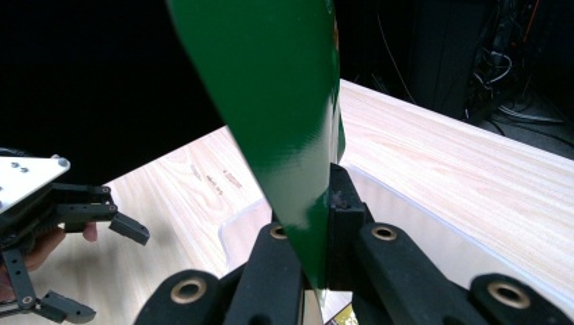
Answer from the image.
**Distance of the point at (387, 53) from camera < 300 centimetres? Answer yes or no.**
yes

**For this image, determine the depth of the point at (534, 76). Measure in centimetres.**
It's about 144.4 centimetres away.

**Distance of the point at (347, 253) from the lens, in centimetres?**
I'd say 7.5 centimetres.

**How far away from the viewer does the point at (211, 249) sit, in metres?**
Around 0.328 metres.

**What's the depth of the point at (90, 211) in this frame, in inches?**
Depth: 11.1 inches.

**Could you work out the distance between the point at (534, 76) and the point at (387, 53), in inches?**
They're about 30.8 inches apart.

